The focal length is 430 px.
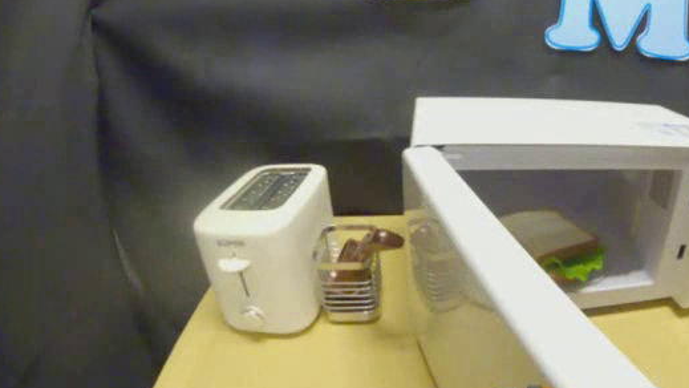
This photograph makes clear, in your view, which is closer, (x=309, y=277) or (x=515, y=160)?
(x=515, y=160)

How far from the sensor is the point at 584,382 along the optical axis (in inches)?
4.63

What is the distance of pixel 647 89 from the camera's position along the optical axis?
72.2cm

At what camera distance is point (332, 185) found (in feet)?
2.746

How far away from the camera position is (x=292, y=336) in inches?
21.69

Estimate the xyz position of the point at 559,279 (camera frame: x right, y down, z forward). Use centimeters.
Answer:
(28.9, 13.7, 51.6)

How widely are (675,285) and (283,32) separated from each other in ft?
2.658

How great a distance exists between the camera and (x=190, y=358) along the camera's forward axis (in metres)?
0.518

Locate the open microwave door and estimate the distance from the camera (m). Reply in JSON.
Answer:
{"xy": [546, 322], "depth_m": 0.150}

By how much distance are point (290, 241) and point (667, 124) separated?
537 millimetres

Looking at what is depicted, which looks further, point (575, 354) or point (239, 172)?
point (239, 172)

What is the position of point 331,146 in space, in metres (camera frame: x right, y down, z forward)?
(-0.028, -0.099, 0.808)

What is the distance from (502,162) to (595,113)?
0.242 metres

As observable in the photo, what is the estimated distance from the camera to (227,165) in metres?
0.830

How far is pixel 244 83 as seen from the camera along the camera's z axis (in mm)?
771

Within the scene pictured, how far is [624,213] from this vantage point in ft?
1.761

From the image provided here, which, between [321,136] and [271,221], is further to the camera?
[321,136]

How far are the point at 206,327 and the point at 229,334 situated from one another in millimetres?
43

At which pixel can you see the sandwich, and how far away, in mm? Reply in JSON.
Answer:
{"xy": [563, 246], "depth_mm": 533}
